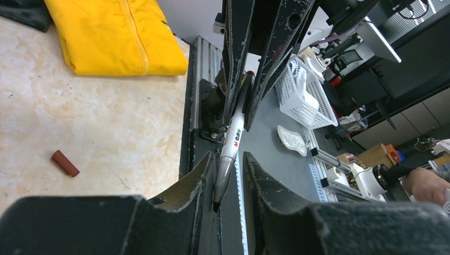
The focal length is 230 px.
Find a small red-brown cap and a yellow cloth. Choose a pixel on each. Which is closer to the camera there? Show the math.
Small red-brown cap: pixel (66, 163), depth ≈ 31.1 cm
Yellow cloth: pixel (116, 36), depth ≈ 44.9 cm
Depths: 31.1 < 44.9
Closer: small red-brown cap
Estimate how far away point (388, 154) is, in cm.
339.3
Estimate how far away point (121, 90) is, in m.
0.447
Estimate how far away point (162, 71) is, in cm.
50.9
